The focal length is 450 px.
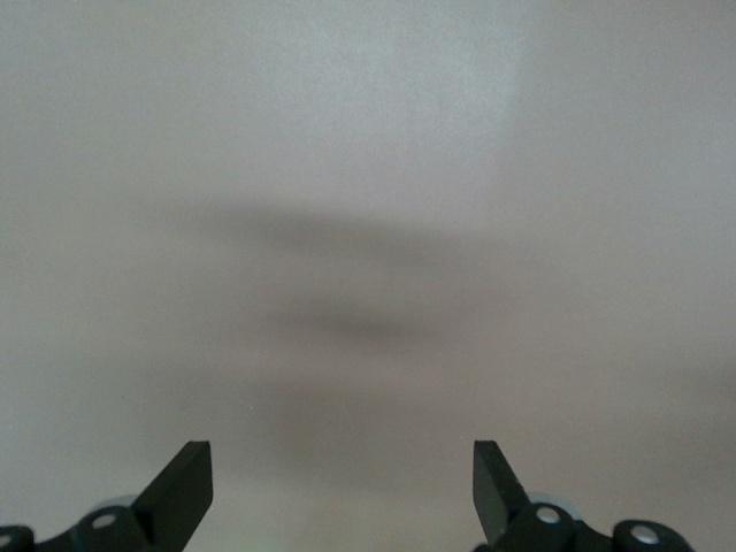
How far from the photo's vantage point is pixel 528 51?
1.273 ft

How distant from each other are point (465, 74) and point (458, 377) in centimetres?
30.0

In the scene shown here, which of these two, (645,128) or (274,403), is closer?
(645,128)

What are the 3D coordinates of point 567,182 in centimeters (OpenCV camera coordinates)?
(18.6, -9.4, 42.0)

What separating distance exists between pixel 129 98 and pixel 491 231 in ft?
1.170

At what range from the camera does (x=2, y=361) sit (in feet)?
1.546

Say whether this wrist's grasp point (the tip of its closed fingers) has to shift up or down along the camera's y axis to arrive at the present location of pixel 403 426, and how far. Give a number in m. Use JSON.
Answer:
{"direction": "down", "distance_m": 0.099}

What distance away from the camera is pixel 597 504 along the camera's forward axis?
1.725 ft

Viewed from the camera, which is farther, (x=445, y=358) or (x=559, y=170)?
(x=445, y=358)

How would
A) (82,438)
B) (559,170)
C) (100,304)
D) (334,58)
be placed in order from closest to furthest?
(334,58) < (559,170) < (100,304) < (82,438)

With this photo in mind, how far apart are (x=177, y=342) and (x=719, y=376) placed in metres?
0.582

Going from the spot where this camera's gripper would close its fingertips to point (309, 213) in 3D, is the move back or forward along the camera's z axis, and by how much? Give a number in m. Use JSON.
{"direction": "forward", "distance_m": 0.264}

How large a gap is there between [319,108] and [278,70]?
47 millimetres

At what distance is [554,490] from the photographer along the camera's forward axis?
1.706 ft

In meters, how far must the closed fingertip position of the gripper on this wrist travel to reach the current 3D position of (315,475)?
0.390

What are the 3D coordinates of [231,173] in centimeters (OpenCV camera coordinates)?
(-13.1, -10.1, 41.8)

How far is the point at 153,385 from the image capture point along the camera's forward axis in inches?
18.90

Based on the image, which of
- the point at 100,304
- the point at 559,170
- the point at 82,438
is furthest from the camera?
the point at 82,438

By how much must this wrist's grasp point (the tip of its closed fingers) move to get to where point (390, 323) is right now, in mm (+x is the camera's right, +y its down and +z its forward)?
(30, -18, 296)

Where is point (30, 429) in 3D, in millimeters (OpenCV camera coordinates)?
(-382, 166, 495)

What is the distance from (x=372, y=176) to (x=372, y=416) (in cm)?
25.8

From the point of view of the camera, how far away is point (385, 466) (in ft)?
1.675

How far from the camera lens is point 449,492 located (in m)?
0.521

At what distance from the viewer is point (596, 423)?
49.5 cm

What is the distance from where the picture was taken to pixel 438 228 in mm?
433

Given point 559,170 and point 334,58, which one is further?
point 559,170

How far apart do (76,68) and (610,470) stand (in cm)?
68.7
